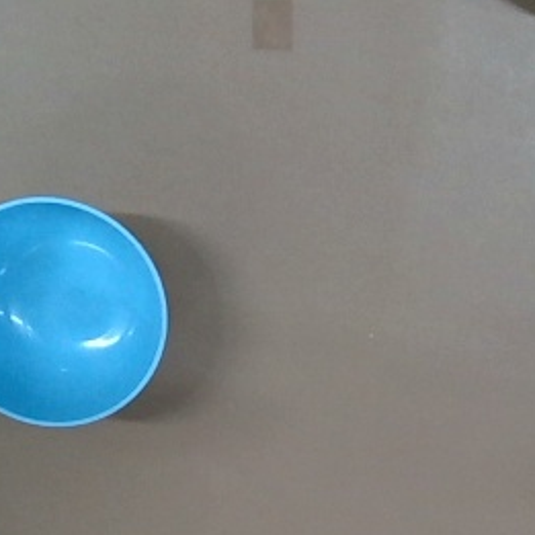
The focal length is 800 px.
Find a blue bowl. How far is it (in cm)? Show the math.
Pixel: (52, 304)
Edge pixels: (50, 197), (50, 425)
Size in the image = 425 - 197 = 228 px
True size ~ 13.4 cm
Depth = focal length * true size / size in the image = 800 * 13.4 / 228 = 47.0 cm
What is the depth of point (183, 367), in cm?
52.0
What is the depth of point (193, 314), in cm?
51.2
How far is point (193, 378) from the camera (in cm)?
52.1
